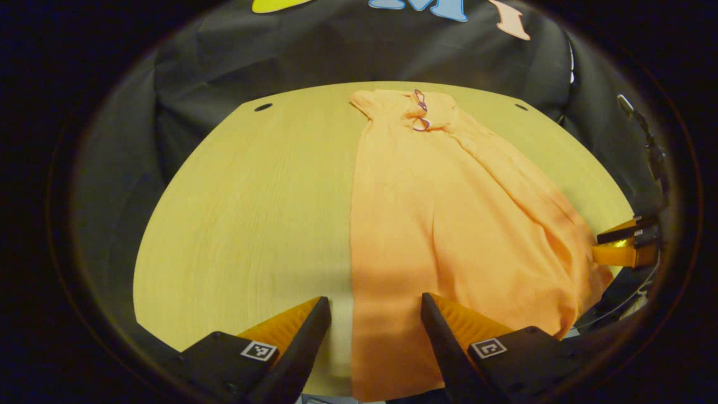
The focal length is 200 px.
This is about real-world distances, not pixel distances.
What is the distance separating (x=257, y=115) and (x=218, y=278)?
19.49 inches

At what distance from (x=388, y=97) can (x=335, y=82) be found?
29.7 centimetres

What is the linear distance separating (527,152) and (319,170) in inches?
15.42

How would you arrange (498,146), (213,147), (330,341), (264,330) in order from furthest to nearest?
(213,147) → (498,146) → (330,341) → (264,330)

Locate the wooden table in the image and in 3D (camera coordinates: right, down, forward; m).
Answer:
(241, 201), at (-0.164, -0.003, 0.247)

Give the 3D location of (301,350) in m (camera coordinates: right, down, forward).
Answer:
(-0.031, 0.084, 0.071)

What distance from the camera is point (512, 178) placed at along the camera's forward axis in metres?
0.230

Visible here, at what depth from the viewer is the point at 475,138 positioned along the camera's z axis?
0.976 feet

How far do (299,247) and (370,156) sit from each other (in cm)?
16.9

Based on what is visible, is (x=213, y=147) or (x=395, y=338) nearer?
(x=395, y=338)

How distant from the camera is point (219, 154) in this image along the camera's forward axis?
0.354m

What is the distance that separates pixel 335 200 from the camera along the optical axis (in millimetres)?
231

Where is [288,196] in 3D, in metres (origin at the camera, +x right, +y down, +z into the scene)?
(-0.089, -0.008, 0.243)

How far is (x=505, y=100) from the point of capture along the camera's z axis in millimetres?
507

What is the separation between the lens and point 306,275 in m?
0.173

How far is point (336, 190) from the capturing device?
0.243 meters

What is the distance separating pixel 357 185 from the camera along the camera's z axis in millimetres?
244

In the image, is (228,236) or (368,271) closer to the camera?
(368,271)
